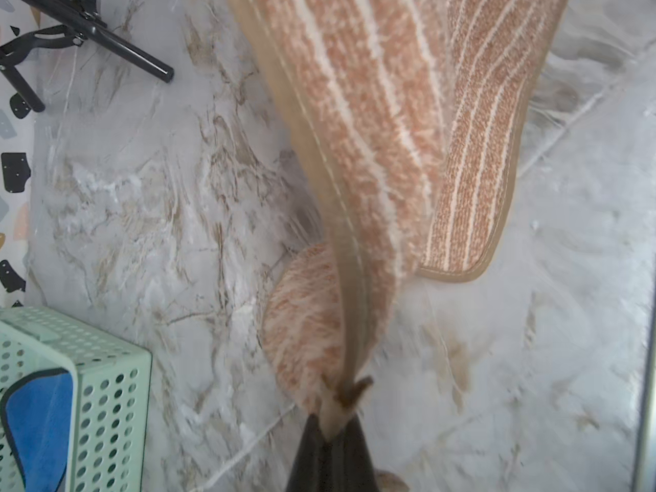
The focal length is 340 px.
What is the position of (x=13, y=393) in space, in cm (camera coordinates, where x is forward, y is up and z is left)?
(45.2, -17.4, 40.1)

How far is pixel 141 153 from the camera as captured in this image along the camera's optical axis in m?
0.38

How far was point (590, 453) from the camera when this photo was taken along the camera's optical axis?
205mm

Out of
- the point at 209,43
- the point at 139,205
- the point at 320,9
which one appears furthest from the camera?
the point at 139,205

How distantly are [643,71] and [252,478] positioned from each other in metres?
0.40

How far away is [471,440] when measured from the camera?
234mm

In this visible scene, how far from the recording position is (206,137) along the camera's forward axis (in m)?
0.34

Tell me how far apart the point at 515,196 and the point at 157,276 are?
340mm

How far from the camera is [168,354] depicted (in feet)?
1.18

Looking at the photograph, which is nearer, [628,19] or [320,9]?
[320,9]

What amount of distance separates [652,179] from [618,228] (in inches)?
1.19

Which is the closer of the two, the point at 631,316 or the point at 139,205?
the point at 631,316

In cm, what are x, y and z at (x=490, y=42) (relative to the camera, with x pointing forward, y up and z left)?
(20.5, 11.7, -10.0)

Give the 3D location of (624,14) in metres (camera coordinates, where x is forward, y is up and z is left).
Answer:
(0.194, 0.128, -0.174)

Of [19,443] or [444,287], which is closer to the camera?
[444,287]

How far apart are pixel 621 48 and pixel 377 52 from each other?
0.694 feet

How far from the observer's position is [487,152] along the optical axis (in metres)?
0.22

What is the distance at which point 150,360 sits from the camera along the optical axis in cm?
36.9

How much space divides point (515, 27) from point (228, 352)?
1.060 feet

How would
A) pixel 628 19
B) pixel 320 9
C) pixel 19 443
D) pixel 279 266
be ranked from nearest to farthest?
pixel 320 9
pixel 628 19
pixel 279 266
pixel 19 443

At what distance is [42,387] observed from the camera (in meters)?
0.44

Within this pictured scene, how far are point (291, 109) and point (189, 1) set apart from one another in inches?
14.29

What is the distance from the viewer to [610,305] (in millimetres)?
200
